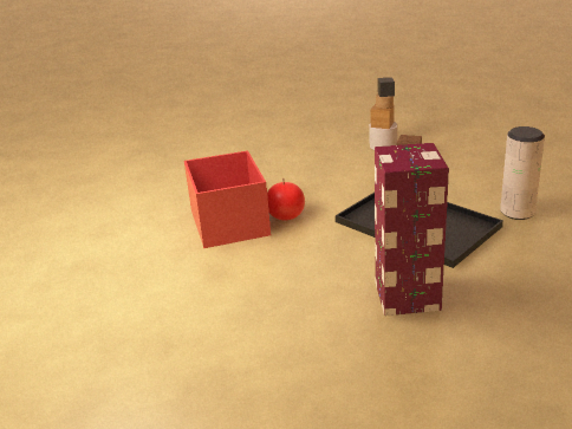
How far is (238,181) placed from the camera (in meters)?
1.097

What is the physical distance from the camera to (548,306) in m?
0.821

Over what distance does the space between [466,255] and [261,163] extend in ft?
1.499

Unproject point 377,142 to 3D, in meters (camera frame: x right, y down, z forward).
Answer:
(0.169, -0.133, 1.255)

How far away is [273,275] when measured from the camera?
927 millimetres

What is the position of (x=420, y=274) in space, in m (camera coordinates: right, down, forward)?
(0.159, 0.072, 0.804)

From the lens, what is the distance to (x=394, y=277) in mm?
804

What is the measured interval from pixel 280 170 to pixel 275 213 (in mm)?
198

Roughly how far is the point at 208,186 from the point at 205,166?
0.035 m

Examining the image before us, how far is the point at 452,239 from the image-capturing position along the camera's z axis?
3.181 feet

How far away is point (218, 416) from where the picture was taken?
709mm

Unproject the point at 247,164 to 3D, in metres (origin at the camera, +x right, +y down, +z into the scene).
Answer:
(-0.060, -0.078, 1.088)

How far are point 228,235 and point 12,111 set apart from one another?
31.85 inches

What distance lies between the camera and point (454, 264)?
909 mm

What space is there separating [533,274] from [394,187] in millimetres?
273

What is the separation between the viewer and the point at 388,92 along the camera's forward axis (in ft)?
4.005

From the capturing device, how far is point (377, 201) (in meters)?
0.811

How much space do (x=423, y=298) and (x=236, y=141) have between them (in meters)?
0.637
